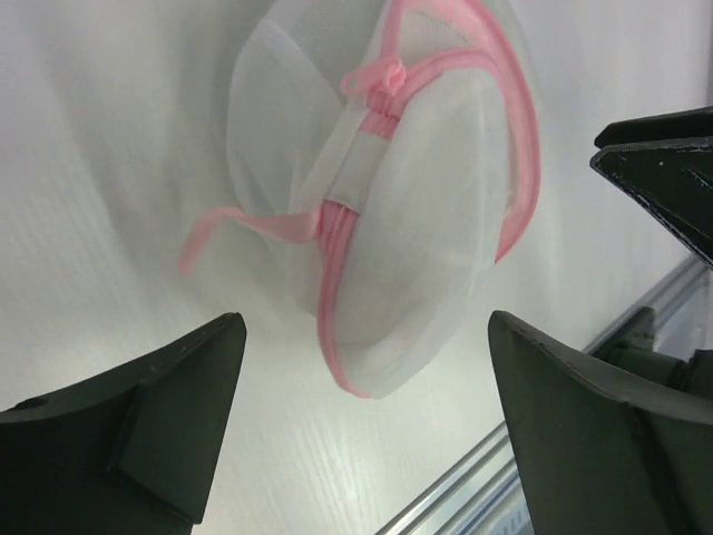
Operator: Figure out whether point 125,383 or point 225,354 is nearer the camera. Format: JSON
Robot: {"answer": "point 125,383"}
Operator: How much farther from the viewer is point 513,29 than point 193,268 in cm? Round it. Format: JSON
Robot: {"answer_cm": 10}
Operator: Give the depth of the bag seen at 423,223 relative to the camera. (Unit: cm) Round it. Format: JSON
Robot: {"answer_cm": 16}
Operator: Depth reading at point 628,229 in cm? Round it. Format: JSON
Robot: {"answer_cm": 45}
Operator: what's the real distance the bag seen at 423,223 to point 125,383
(Unit: cm) Round it. Format: JSON
Robot: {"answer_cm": 11}
Operator: depth from camera for point 423,338
(Unit: cm) Round it. Format: JSON
Robot: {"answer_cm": 17}
Operator: What's the depth to point 224,424 in cm? Round it. Format: JSON
Robot: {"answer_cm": 13}
